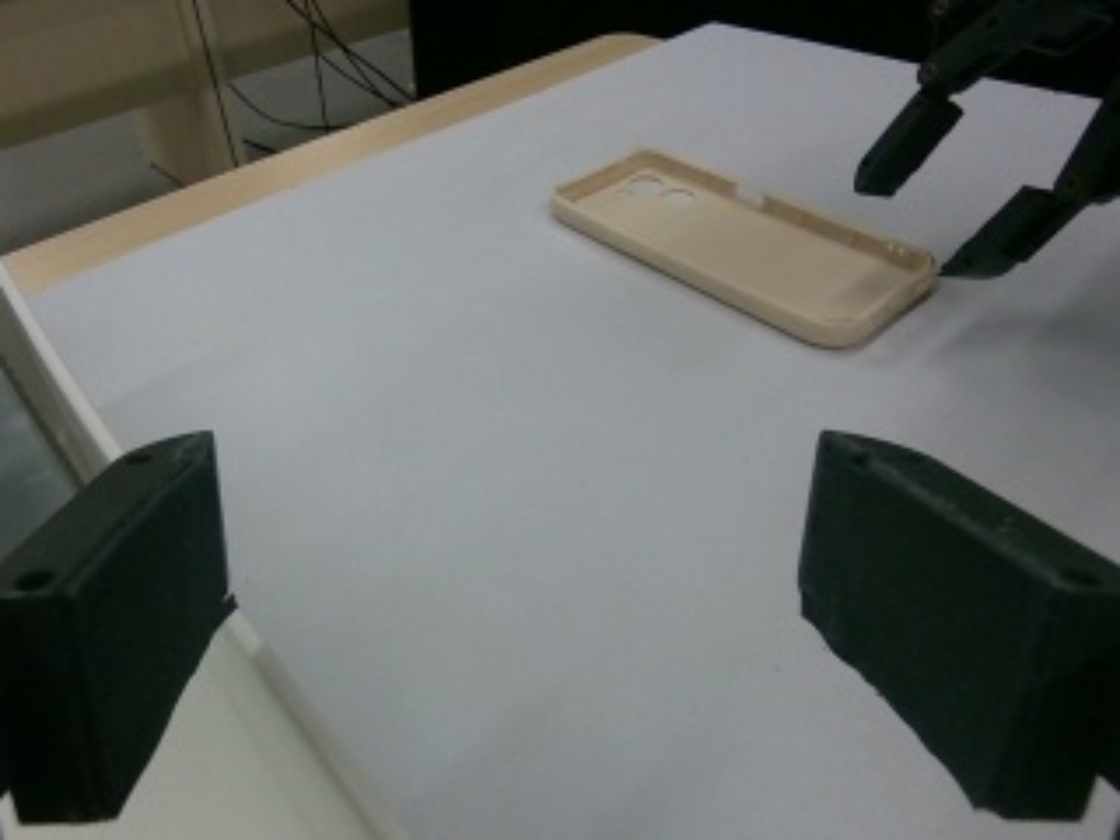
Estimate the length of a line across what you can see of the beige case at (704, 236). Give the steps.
Actual size ≈ 17.2 cm
Opposite edges: (568, 186), (903, 310)
Size in pixels = √((903 - 568)² + (310 - 186)²) = 357 px
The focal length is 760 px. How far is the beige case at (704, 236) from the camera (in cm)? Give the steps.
Distance from the camera = focal length · actual size / size in pixels = 760 · 17.2 / 357 = 36.6 cm
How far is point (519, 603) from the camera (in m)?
0.222
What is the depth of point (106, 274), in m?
0.378
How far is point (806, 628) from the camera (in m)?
0.211
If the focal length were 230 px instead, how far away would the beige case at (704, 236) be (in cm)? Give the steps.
Distance from the camera = focal length · actual size / size in pixels = 230 · 17.2 / 357 = 11.1 cm
